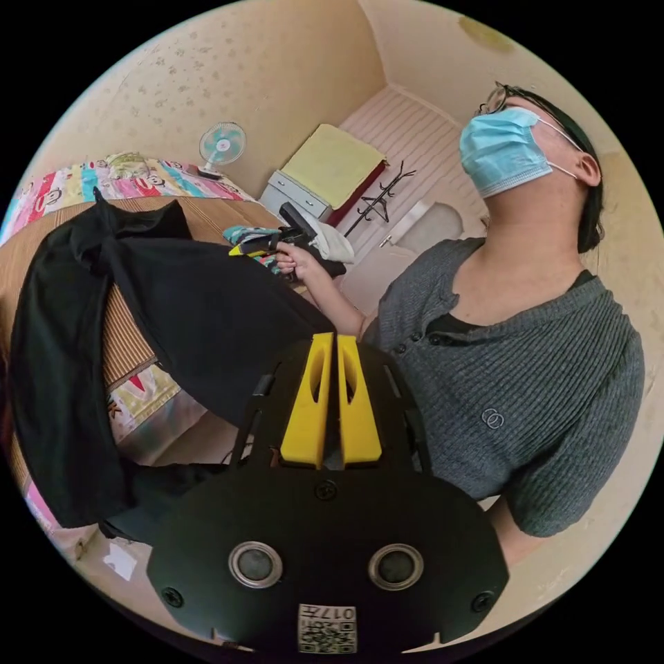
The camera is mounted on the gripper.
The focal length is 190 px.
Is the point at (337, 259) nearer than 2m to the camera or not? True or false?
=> True.
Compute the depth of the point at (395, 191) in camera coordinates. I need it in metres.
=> 2.02m.
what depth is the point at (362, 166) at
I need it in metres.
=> 1.72m.
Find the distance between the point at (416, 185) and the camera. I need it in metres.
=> 1.93m.
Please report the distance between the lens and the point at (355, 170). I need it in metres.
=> 1.76m.
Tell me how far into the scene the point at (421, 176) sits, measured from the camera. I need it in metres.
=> 1.86m.
